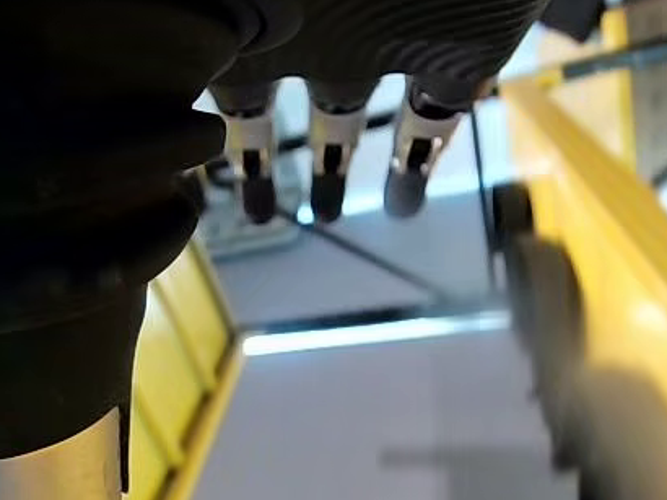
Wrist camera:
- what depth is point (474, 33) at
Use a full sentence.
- Point (474, 33) lies at roughly 93 millimetres from the camera.
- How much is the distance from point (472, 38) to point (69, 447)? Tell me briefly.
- Straight-line distance, point (472, 38) to point (69, 447): 97 millimetres.
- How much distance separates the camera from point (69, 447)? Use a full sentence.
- Point (69, 447) lies at roughly 70 millimetres from the camera.
